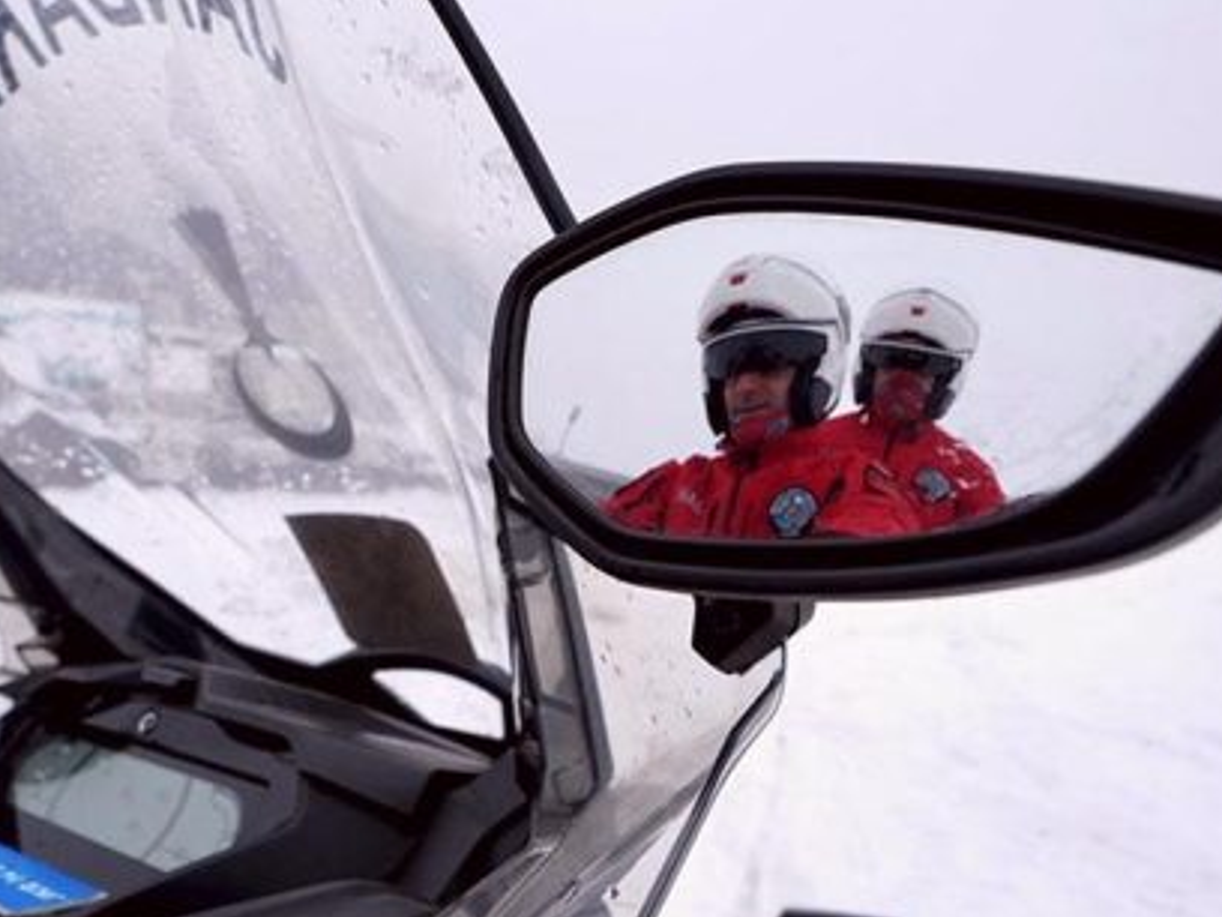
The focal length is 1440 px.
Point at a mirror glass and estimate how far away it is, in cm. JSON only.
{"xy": [846, 370], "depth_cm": 37.6}
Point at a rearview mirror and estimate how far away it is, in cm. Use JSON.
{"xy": [915, 373], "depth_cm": 36.5}
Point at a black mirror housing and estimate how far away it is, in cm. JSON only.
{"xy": [1085, 516], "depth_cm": 32.3}
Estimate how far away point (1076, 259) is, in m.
0.356
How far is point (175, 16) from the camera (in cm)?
54.0
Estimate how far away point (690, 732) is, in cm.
54.2
